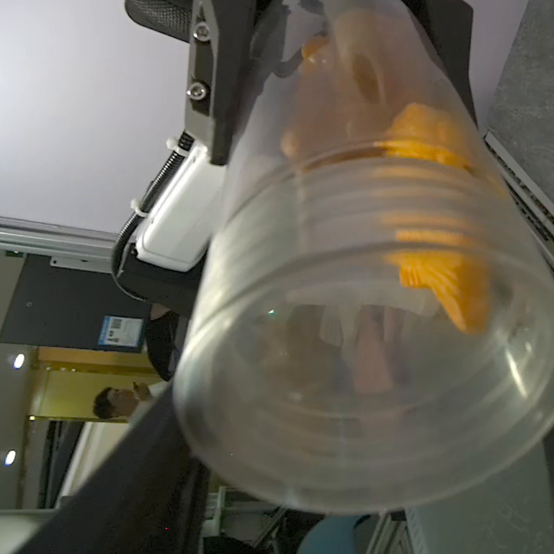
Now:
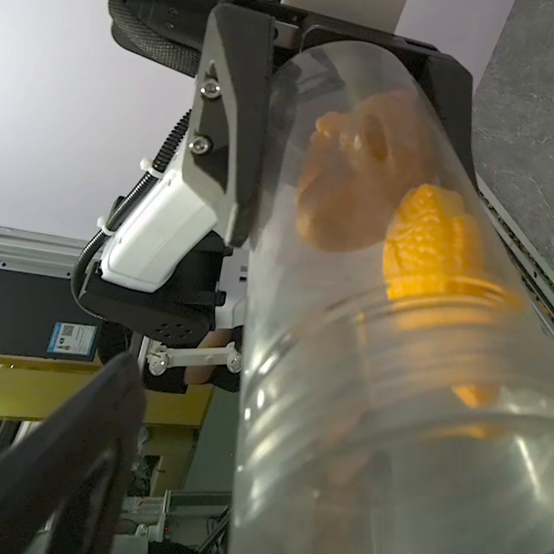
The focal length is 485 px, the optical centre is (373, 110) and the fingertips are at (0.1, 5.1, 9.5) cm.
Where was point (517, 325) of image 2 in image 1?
[485, 193]
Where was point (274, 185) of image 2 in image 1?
[254, 102]
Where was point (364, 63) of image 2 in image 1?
out of view
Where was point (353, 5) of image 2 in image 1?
out of view
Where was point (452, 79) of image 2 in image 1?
[450, 11]
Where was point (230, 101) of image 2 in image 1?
[214, 33]
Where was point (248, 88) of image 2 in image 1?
[231, 18]
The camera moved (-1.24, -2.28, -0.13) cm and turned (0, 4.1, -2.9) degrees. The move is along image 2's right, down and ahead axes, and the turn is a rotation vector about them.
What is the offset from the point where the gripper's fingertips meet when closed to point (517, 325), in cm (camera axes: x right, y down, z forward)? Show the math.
Same point in image 1: (485, 193)
Lens distortion: small
With the camera's turn undone = (485, 193) rotated by (0, -4.1, 2.9) degrees = (445, 196)
Parallax in y = 196 - 325 = -129 px
Pixels from centre = 196 - 110 = 86 px
Depth = (focal length * move down - pixels from centre * move ahead) / parallax = (485 * (-2.28) - 86 * (-0.13)) / (-129) = (-1105.8 - (-11.18)) / (-129) = -1094.62 / (-129) = 8.5 cm
Right of the camera ≈ 2.5 cm
Down from the camera ≈ 3.5 cm
From the fingertips = (right, down, depth) - fingertips = (2.5, 3.5, 8.5) - (0.1, 5.1, 9.5) = (2.4, -1.6, -1.0) cm
Would the fingertips close on that exact spot? no
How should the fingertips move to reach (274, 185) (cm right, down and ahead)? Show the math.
Same point in image 1: (254, 102)
Lens distortion: small
With the camera's turn undone = (254, 102) rotated by (0, -4.1, 2.9) degrees = (217, 95)
Parallax in y = 95 - 185 = -90 px
Pixels from centre = 95 - 110 = -15 px
Depth = (focal length * move down - pixels from centre * move ahead) / parallax = (485 * (-2.28) - (-15) * (-0.13)) / (-90) = (-1105.8 - 1.95) / (-90) = -1107.75 / (-90) = 12.3 cm
Right of the camera = (x - centre x) * depth / focal length = (274 - 373) * 12.3 / 485 = -2.5 cm
Down from the camera = (y - centre y) * depth / focal length = (185 - 110) * 12.3 / 485 = 1.9 cm
From the fingertips = (right, down, depth) - fingertips = (-2.5, 1.9, 12.3) - (0.1, 5.1, 9.5) = (-2.6, -3.2, 2.8) cm
Would the fingertips close on that exact spot? no
